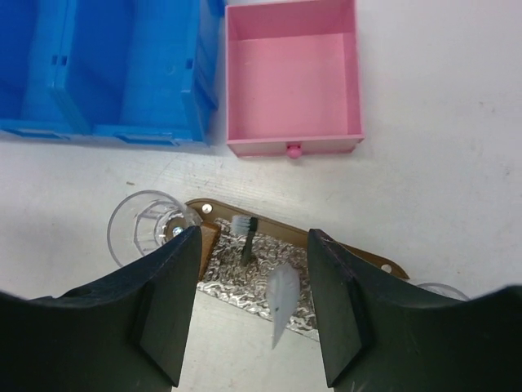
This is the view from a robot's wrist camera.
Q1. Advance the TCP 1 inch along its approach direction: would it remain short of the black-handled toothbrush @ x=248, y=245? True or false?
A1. True

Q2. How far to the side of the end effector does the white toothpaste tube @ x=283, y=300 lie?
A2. 0.8 inches right

